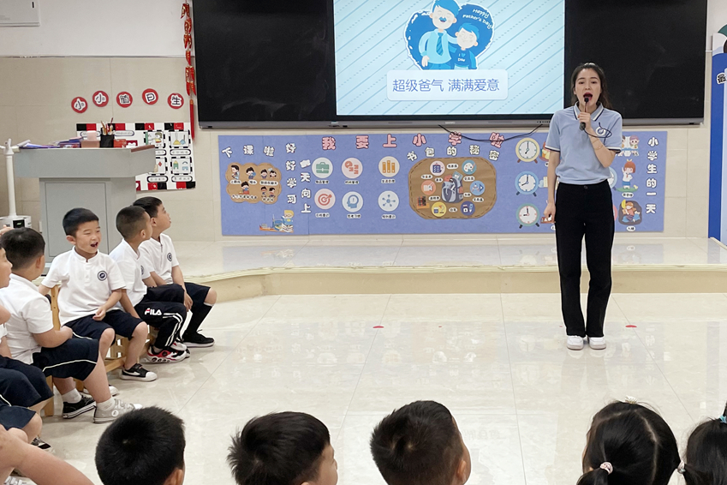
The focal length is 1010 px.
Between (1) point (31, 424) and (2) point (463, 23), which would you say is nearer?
(1) point (31, 424)

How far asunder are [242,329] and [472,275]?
1.66 m

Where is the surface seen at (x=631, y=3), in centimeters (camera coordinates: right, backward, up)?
(201, -748, 179)

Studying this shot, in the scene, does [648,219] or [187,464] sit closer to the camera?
[187,464]

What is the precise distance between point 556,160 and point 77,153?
3282 millimetres

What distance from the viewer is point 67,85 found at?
8.10 metres

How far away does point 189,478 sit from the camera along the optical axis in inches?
146

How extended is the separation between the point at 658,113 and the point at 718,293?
1.66m

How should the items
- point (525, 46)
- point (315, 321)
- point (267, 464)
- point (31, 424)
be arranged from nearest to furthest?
point (267, 464)
point (31, 424)
point (315, 321)
point (525, 46)

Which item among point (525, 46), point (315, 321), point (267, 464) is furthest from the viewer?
point (525, 46)

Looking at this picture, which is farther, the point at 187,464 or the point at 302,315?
the point at 302,315

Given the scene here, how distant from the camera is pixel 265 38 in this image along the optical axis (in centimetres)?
783

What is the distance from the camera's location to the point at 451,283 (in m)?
6.82

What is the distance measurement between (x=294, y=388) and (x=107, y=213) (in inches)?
111

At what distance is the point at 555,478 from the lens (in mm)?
3551

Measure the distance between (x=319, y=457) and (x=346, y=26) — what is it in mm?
6135

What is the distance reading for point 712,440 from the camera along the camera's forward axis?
6.49ft

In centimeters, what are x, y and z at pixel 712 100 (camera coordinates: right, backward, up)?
(266, -757, 109)

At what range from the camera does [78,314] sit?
472cm

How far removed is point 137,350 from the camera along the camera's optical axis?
4931 mm

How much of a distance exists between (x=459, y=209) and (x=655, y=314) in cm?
225

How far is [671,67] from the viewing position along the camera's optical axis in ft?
24.7

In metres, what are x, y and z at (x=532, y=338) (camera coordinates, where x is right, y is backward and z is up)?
(0.93, -5.54, -0.53)
